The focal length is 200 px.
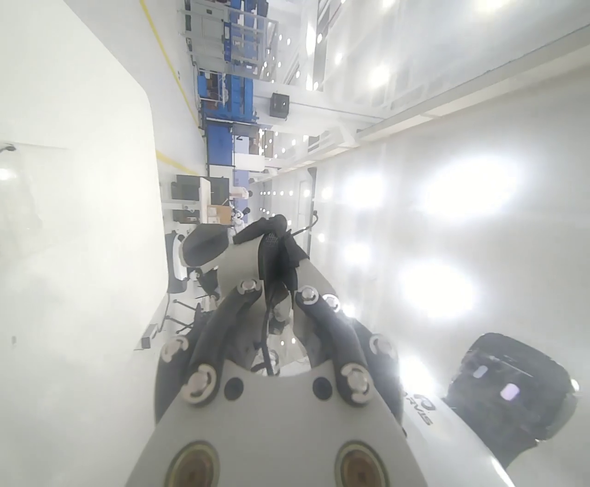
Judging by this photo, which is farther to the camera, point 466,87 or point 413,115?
point 413,115

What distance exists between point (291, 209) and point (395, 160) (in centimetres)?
382.1

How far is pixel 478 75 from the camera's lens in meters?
3.022

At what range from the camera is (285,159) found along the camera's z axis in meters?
7.153

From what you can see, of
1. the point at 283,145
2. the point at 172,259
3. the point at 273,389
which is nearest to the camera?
the point at 273,389

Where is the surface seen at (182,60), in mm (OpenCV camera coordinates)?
(-1940, -3486, 3948)

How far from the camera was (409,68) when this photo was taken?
390.5 centimetres

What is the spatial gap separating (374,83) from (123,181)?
585.0 centimetres

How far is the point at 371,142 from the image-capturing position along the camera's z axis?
495.5 centimetres

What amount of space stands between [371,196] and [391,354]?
5251 millimetres

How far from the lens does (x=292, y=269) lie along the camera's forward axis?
10.9 centimetres

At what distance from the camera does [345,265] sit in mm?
5428

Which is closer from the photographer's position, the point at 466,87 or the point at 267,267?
the point at 267,267

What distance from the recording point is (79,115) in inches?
12.21

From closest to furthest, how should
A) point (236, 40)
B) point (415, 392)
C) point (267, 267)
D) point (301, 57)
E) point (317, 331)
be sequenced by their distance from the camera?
1. point (317, 331)
2. point (267, 267)
3. point (415, 392)
4. point (236, 40)
5. point (301, 57)

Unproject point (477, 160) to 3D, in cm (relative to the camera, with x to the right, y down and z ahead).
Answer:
(290.8, -122.5, 308.9)

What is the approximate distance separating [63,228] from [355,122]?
6151mm

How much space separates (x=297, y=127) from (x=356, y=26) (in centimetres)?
224.6

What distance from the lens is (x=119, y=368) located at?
392 millimetres

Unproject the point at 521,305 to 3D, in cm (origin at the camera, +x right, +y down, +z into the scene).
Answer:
(299.5, 79.7, 259.4)

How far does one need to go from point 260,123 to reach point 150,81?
3389 millimetres

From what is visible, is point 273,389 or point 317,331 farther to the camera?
point 317,331

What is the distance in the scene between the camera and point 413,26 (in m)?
3.749
